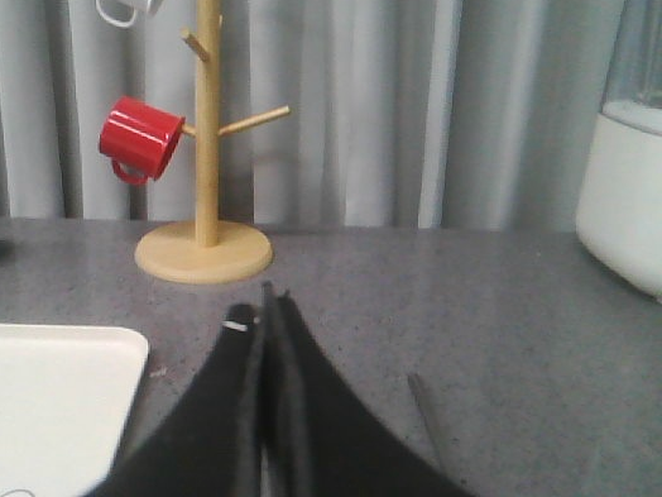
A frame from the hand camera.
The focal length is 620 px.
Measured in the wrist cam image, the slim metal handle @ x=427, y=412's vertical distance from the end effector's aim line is 0.239 m down.
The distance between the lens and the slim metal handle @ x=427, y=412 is 0.443 m.
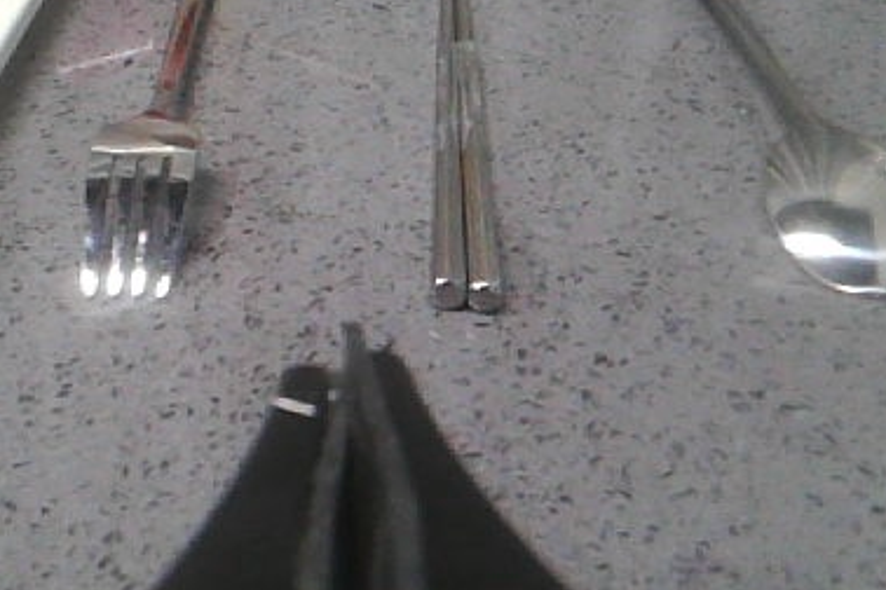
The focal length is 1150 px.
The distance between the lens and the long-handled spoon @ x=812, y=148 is 0.291 m.
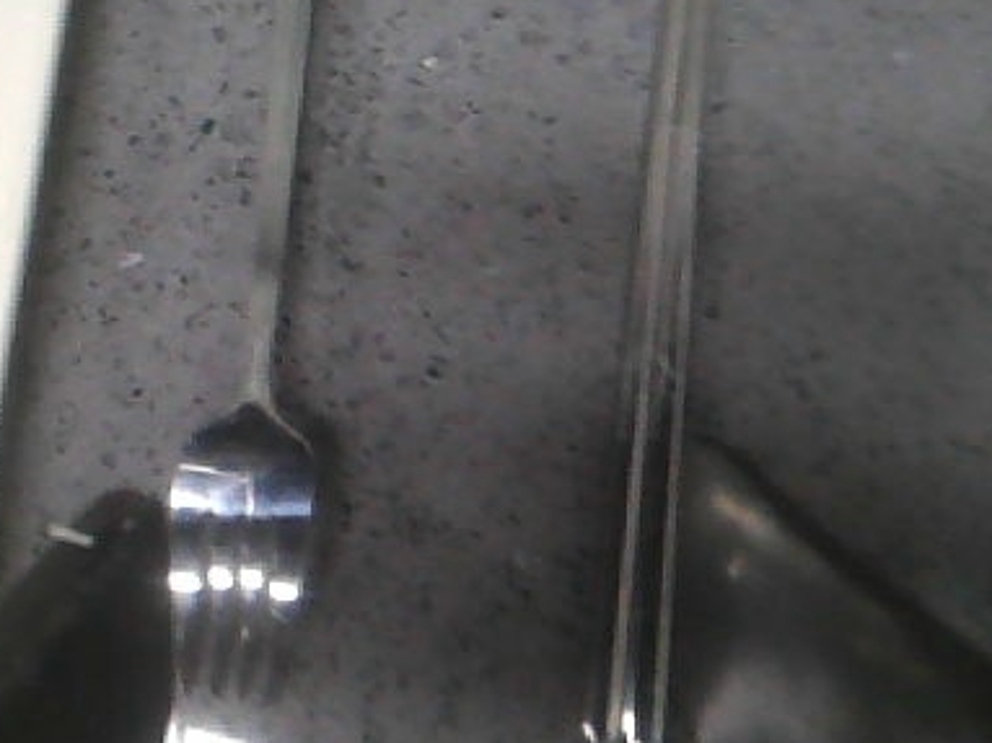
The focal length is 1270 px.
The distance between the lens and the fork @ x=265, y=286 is 0.245 m.
